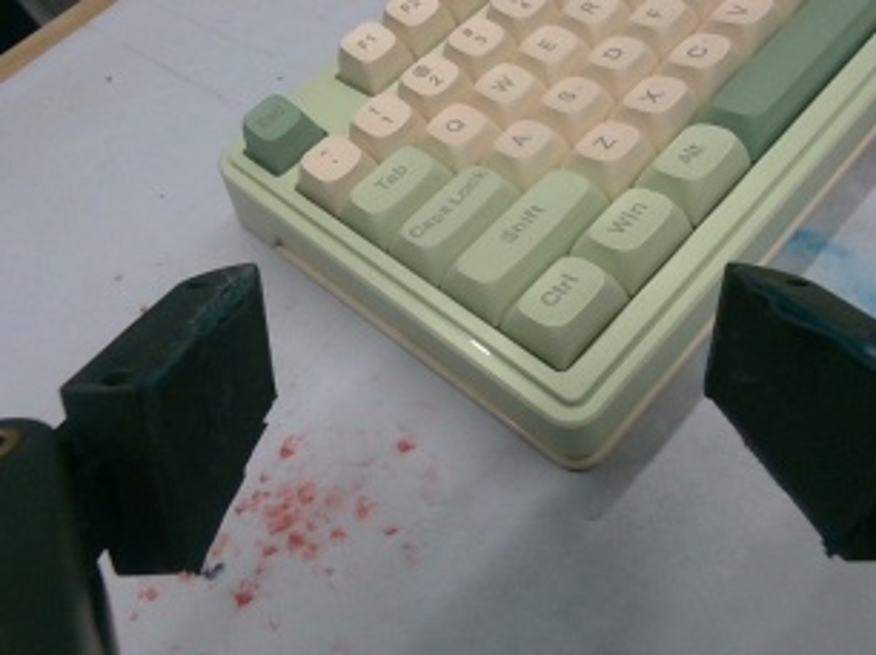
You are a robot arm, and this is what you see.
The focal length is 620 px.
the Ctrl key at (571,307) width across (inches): 0.9
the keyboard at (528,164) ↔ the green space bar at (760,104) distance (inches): 2.2
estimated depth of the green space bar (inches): 5.6
